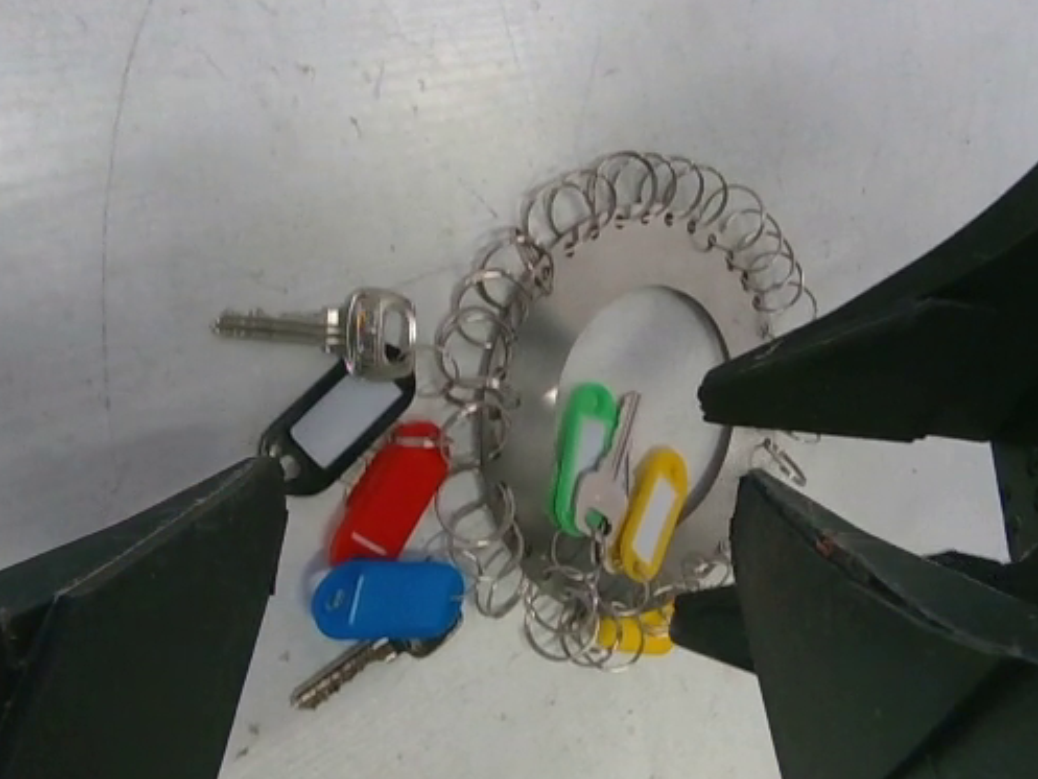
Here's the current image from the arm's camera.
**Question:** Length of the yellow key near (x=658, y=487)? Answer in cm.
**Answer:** 4.7 cm

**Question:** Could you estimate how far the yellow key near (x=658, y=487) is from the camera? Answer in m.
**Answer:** 0.282 m

